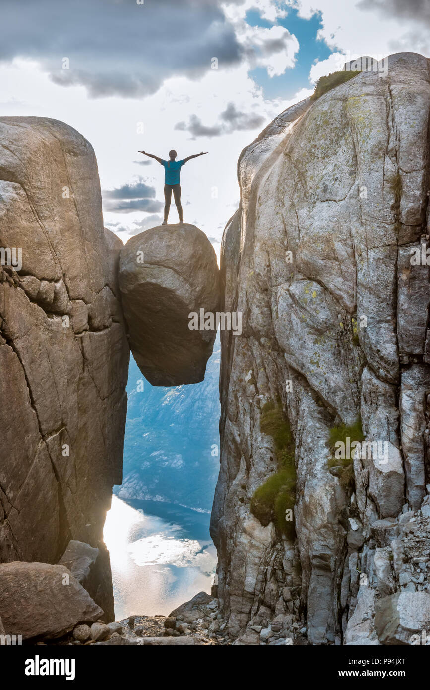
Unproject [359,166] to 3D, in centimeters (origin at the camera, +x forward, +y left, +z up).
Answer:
(1772, -518, 640)

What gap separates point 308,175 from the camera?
20.0m

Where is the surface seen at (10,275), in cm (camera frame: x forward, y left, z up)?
(1786, 739, 250)

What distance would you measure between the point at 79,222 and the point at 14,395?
369 inches

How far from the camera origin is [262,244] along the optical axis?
2236cm

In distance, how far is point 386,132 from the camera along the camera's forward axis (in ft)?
56.2

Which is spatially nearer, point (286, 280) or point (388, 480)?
point (388, 480)

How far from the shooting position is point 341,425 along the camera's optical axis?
1716 centimetres

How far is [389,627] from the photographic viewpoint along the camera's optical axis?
10375 mm

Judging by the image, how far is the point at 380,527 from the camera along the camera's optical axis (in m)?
13.9

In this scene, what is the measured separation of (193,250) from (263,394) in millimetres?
10362

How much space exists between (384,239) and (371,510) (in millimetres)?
8758

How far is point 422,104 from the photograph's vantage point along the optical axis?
16703mm

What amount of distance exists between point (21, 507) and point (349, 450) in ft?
39.3

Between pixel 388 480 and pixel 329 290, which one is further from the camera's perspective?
pixel 329 290

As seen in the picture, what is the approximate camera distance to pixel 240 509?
2058 centimetres

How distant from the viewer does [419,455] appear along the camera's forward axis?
14.1 m

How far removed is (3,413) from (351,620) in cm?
1252

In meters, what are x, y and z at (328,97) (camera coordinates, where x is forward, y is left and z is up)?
(19.97, -4.59, 10.01)

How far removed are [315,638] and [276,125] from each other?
2480 cm
